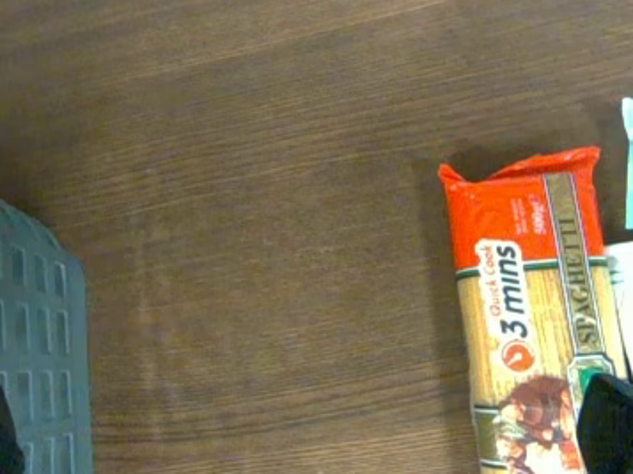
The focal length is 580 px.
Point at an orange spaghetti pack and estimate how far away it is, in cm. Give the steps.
Position in the image: (532, 270)
Opposite edges: (469, 350), (619, 331)
Size in the image = √((619 − 469)² + (350 − 331)²) = 151 px
True size ≈ 8.0 cm
Depth = focal length × true size ÷ size in the image = 580 × 8.0 ÷ 151 = 30.7 cm
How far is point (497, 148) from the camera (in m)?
0.38
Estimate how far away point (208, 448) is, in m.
0.37
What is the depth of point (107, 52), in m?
0.46
